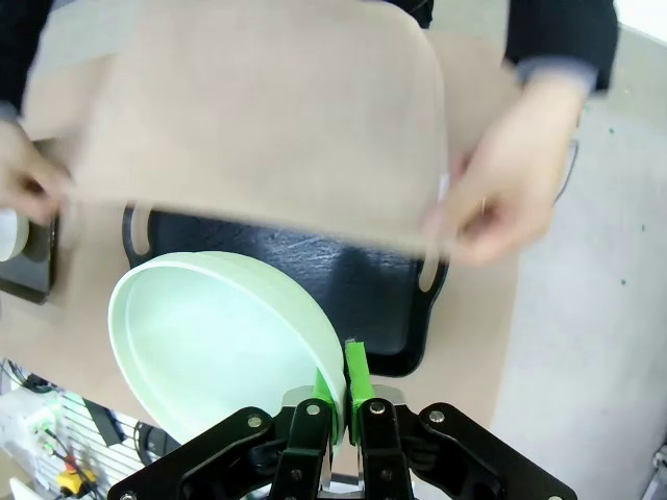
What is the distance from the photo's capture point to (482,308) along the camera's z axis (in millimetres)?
424

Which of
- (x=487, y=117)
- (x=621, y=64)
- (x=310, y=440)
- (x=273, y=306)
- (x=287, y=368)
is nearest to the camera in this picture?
(x=310, y=440)

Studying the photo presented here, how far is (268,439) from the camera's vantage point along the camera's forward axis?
0.317 ft

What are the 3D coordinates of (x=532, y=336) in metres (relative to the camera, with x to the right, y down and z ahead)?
(0.716, 0.290, 1.257)

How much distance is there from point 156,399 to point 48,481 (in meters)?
1.120

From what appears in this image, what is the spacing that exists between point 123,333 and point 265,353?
0.220ft

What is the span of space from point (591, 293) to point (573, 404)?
454 mm

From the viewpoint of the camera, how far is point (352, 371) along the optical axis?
0.128 meters

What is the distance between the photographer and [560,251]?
4.036 ft

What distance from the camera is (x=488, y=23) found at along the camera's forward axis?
3.927ft

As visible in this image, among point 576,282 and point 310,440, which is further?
point 576,282

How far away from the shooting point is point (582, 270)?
47.90 inches

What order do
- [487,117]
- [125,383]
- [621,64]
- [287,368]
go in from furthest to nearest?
1. [621,64]
2. [125,383]
3. [487,117]
4. [287,368]

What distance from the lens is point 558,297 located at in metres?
1.236

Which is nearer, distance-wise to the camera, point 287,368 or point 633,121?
point 287,368

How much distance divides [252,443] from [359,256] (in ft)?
1.161

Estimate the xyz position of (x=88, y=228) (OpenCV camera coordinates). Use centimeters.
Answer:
(-39.4, -4.7, 50.5)

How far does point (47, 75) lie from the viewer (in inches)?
20.48

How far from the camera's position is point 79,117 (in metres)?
0.500

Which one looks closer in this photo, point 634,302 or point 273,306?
point 273,306

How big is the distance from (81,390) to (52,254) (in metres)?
0.239

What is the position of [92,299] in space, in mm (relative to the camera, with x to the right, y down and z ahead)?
(-389, 64, 509)

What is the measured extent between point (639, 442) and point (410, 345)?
165.7 cm
